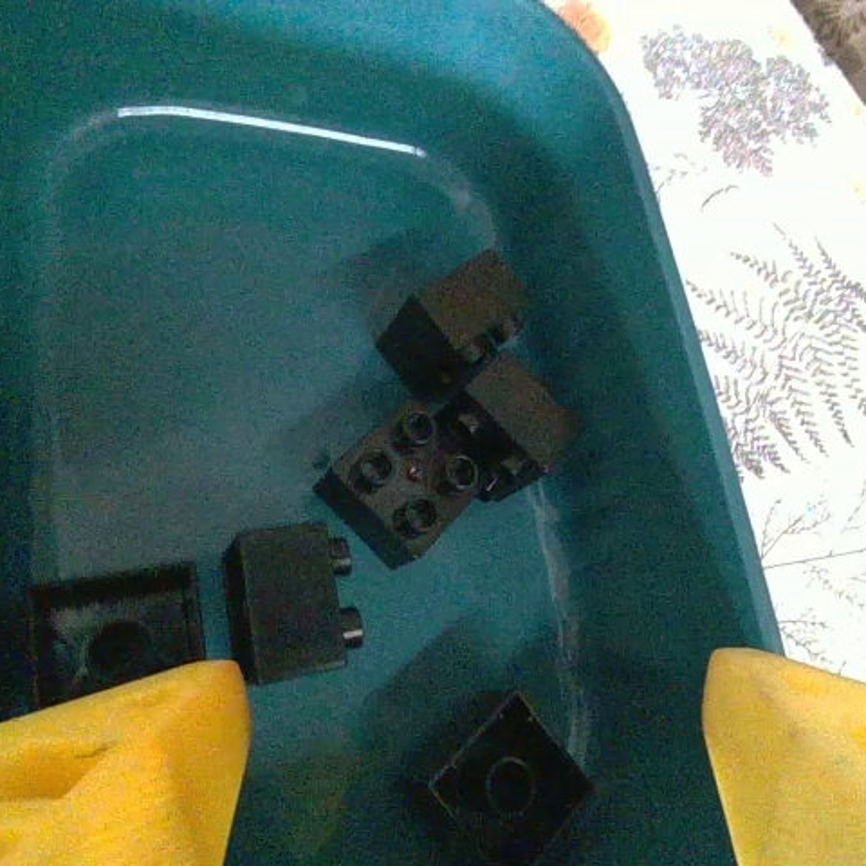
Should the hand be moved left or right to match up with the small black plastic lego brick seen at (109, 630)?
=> The small black plastic lego brick seen at (109, 630)? left.
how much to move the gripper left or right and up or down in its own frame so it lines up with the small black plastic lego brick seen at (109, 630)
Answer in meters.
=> In the gripper frame, pointing the fingers straight at the small black plastic lego brick seen at (109, 630) calls for a shift of 0.073 m left and 0.025 m down.
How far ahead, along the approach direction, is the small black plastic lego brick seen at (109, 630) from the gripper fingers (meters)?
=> That'd be 0.039 m.
